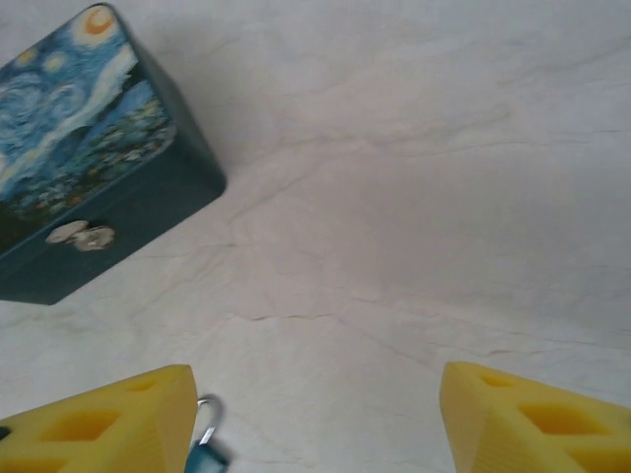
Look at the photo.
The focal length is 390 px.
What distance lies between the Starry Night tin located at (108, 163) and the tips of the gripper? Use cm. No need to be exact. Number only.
18
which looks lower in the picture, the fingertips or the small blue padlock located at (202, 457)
The small blue padlock located at (202, 457)
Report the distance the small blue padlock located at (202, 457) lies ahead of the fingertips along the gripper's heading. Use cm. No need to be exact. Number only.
8
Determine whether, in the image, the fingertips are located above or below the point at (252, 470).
Above
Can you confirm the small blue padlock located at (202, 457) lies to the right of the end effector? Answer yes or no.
No
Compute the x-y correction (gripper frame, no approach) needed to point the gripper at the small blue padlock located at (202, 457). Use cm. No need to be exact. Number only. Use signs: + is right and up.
[-7, -15]
